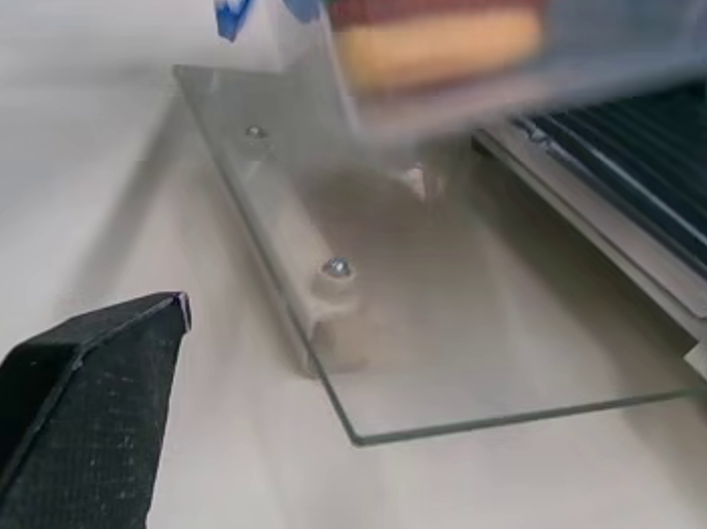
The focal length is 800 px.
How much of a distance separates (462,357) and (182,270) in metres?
0.102

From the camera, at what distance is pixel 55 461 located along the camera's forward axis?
0.069 metres

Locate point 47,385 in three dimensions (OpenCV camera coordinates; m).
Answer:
(-0.027, 0.011, 0.073)

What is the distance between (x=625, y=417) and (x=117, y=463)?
0.209 m

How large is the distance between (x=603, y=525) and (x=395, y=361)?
0.083 meters

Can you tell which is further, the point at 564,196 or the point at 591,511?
the point at 564,196

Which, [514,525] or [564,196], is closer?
[514,525]

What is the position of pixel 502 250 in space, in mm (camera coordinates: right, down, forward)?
(62, -6, 329)

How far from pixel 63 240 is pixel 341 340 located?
116mm

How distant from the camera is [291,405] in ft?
0.777

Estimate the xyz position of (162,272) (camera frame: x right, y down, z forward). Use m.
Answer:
(-0.065, 0.003, 0.281)

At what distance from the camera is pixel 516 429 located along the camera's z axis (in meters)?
0.244

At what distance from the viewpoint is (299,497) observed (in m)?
0.207

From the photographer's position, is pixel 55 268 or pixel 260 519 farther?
pixel 55 268

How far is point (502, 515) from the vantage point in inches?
8.38

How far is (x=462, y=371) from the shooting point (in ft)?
0.860

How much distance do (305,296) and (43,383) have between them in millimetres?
162

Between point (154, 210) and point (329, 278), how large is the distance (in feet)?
0.374

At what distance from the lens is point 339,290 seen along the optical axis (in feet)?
0.762

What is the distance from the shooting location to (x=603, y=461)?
238mm

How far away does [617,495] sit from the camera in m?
0.226
